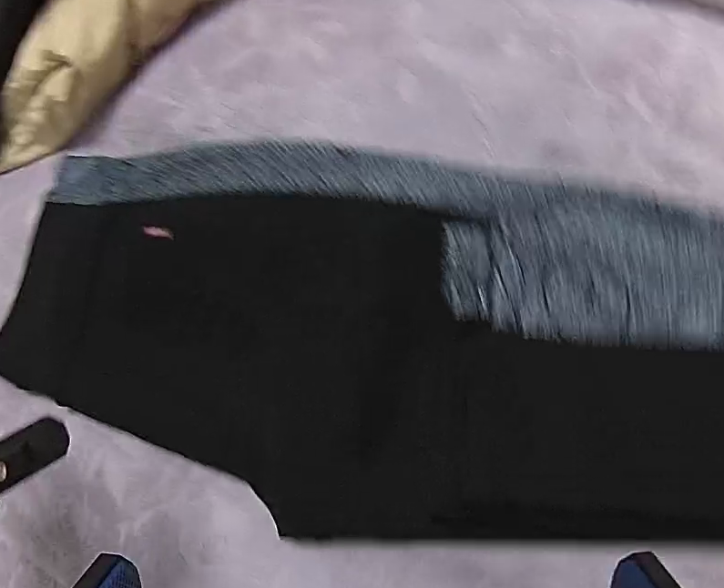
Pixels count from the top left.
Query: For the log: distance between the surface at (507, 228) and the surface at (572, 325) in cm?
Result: Approx. 5.8 cm.
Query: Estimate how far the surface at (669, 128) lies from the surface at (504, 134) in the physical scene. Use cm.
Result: Approx. 10.0 cm.
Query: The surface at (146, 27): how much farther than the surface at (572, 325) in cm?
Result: Approx. 14.9 cm.
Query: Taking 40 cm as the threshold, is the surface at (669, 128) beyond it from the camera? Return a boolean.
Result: False
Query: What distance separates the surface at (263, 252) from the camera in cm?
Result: Approx. 32.4 cm.
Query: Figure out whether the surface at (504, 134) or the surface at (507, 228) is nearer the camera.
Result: The surface at (507, 228).
